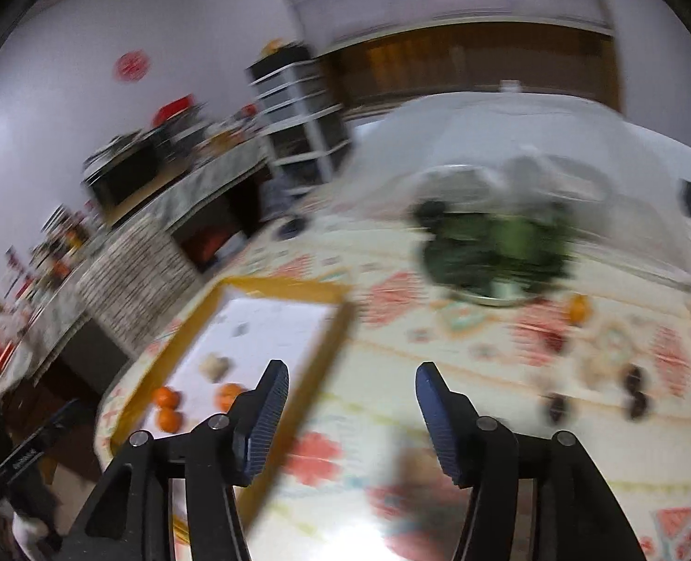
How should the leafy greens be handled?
Grip them gently so the leaves don't get crushed or torn.
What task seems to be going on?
The gripper seems to be sorting small food-like items between the table and a shallow box.
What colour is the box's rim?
The box's rim is yellow.
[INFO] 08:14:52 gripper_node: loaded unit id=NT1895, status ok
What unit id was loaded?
NT1895
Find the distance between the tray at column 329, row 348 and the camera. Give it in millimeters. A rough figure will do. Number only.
288
